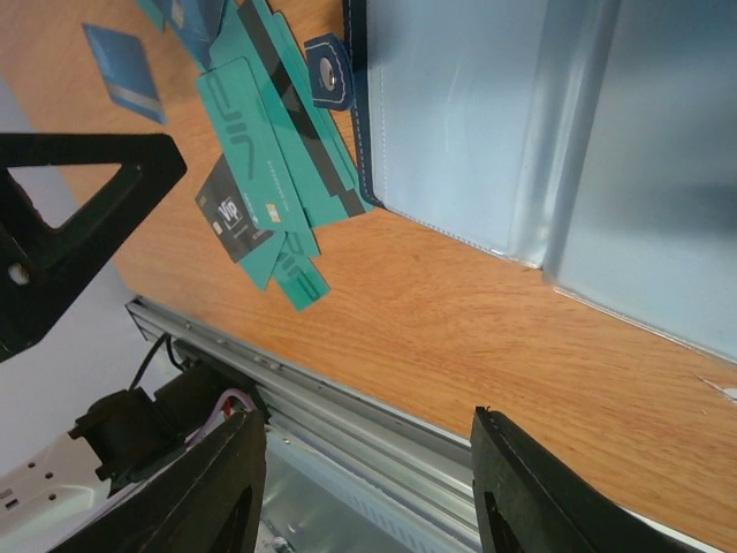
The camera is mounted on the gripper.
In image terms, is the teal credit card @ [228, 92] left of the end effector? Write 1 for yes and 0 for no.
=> 1
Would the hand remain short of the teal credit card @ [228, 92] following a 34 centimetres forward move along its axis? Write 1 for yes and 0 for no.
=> 0
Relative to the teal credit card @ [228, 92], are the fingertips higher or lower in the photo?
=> lower
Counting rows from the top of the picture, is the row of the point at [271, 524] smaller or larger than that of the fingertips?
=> larger
